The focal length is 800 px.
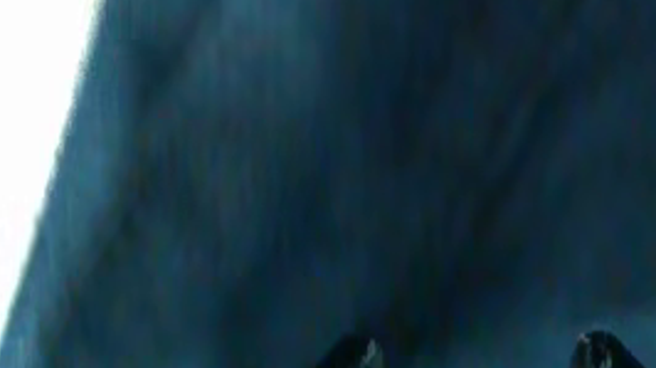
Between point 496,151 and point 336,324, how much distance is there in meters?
0.037

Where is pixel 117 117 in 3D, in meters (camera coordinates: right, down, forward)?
(-0.028, -0.009, 0.116)

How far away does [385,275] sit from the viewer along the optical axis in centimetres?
13.1

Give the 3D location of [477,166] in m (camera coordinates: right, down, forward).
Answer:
(0.024, -0.003, 0.126)

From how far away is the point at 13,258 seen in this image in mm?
120

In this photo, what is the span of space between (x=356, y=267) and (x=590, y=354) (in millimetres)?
51

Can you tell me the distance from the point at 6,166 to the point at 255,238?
35 millimetres

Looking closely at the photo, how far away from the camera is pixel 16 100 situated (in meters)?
0.113

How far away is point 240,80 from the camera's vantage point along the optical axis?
4.61 inches

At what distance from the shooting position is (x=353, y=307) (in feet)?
0.432

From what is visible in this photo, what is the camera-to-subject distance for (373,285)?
0.430ft

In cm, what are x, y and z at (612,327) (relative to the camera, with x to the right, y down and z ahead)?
(5.0, 2.5, 13.7)

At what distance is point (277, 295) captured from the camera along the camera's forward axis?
130mm

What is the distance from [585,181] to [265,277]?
53 mm

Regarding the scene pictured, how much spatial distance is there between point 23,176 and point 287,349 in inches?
1.83

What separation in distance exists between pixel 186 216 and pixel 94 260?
1.4cm

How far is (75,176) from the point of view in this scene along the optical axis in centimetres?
11.8

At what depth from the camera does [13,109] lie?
0.114 m
